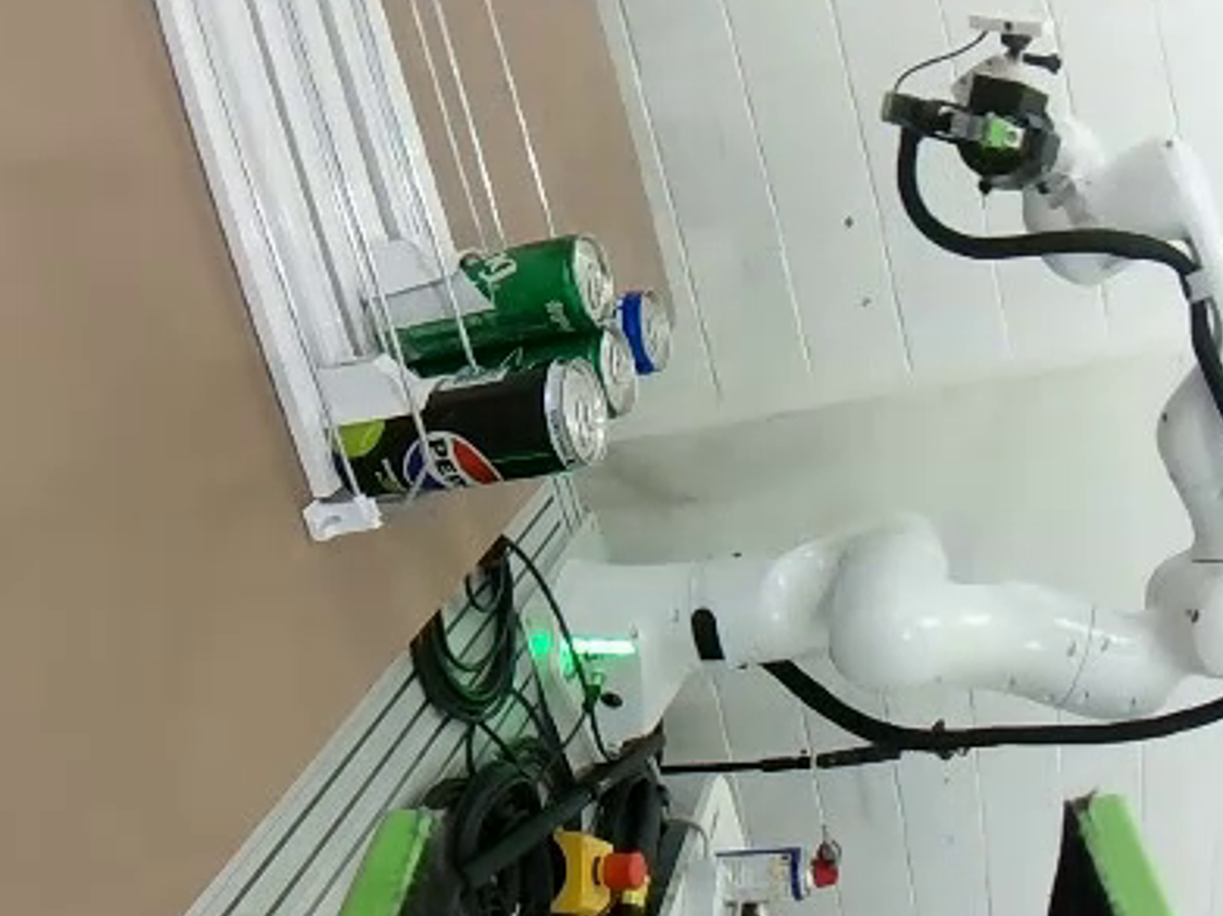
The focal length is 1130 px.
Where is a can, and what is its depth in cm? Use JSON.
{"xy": [498, 426], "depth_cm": 53.3}
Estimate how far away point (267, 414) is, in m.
0.55
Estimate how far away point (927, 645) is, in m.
0.95
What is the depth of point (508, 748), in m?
1.00
